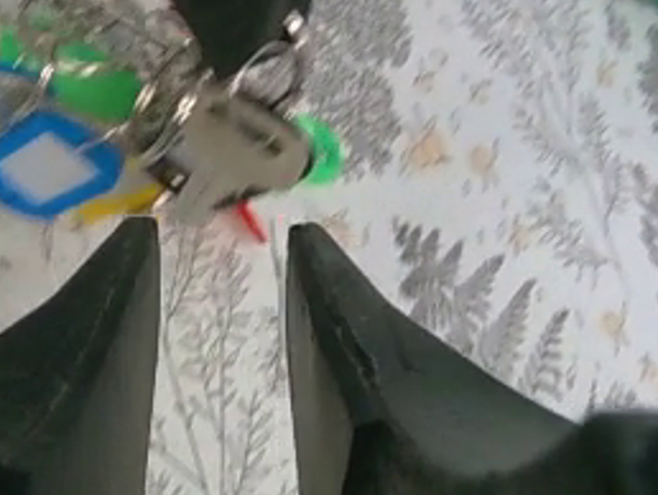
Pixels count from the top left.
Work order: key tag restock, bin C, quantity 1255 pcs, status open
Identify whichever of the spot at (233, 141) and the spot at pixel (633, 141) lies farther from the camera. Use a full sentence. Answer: Checking the spot at (233, 141) against the spot at pixel (633, 141), the farther from the camera turns out to be the spot at pixel (633, 141).
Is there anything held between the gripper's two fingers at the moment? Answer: No, nothing is gripped
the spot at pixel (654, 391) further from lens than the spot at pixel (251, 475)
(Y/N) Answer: Y.
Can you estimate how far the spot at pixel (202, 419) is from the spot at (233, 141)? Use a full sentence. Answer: The estimated distance from the spot at pixel (202, 419) to the spot at (233, 141) is 13.6 cm.
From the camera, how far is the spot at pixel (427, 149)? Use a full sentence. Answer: Along the camera's viewing axis, the spot at pixel (427, 149) is 36.2 cm out.
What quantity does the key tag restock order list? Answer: 1255 pcs
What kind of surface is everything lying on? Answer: A white surface printed with grey leafy plants and small tan flowers.
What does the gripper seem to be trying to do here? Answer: Pick up a bunch of small items
